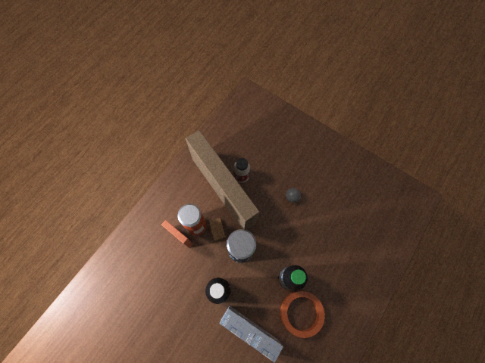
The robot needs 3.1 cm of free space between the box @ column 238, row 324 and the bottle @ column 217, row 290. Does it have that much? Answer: no
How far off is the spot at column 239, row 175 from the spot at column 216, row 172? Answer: 9.9 cm
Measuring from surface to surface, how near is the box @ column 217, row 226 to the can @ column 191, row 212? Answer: 0.9 cm
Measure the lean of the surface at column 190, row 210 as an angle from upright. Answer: 90°
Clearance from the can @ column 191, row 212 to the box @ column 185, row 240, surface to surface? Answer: 1.5 cm
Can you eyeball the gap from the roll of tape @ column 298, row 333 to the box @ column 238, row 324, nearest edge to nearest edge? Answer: 3.2 cm
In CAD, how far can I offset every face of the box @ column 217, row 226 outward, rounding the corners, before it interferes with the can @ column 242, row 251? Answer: 1.8 cm
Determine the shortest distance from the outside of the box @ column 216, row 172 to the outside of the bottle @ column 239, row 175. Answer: 2.5 cm
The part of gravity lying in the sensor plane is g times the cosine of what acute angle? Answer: 71°
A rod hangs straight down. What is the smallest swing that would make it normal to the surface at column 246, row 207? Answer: 0°
